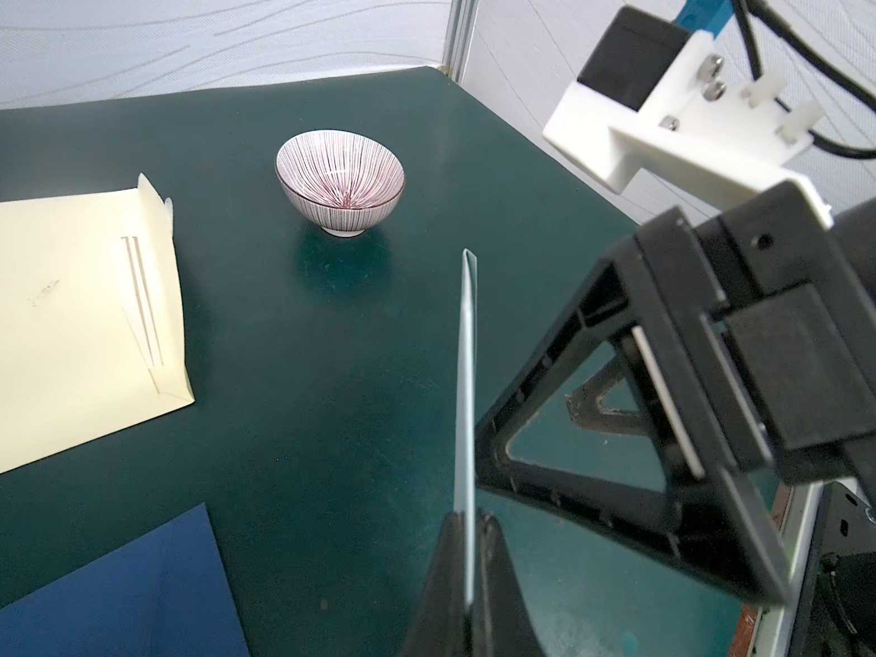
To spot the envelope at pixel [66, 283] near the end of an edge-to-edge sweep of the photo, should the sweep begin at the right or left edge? right
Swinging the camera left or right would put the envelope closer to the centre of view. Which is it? left
